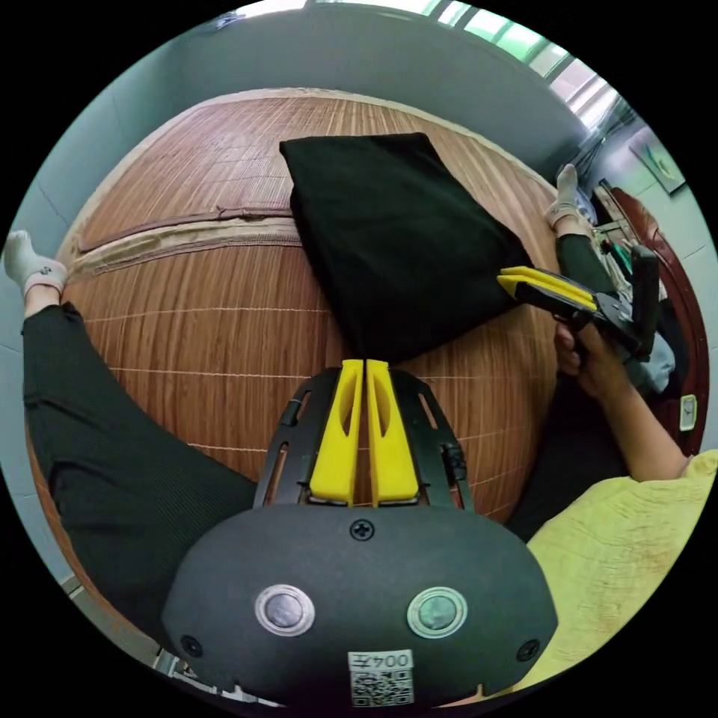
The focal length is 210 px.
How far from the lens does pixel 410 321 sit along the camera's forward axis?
21.6 centimetres

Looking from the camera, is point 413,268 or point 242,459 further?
point 413,268

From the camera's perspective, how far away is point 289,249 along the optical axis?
22.0 cm

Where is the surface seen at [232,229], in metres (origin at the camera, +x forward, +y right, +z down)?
(0.211, -0.167, -0.176)

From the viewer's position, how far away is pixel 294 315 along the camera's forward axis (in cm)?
21.5

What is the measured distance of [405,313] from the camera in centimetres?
21.4

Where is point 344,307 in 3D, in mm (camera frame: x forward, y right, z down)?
(205, -16, -58)

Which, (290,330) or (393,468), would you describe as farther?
(290,330)

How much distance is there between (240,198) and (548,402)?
2.038 feet

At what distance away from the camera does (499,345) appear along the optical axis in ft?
0.882

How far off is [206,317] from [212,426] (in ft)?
0.390

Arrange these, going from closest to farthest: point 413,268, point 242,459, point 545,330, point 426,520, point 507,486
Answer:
point 426,520 < point 242,459 < point 413,268 < point 507,486 < point 545,330

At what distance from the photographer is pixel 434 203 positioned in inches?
9.52

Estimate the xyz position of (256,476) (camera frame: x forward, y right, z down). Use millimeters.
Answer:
(192, -112, 119)

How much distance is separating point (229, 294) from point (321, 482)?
0.225m

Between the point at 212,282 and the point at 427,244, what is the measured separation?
262mm

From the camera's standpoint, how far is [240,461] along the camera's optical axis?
19.1 centimetres

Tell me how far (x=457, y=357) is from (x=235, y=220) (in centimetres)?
35.0

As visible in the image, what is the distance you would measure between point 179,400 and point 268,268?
179 millimetres

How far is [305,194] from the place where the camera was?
0.188 metres

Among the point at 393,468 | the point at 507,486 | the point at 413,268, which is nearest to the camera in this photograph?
the point at 393,468

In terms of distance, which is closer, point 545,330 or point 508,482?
point 508,482

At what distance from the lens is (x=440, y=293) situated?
0.225 metres
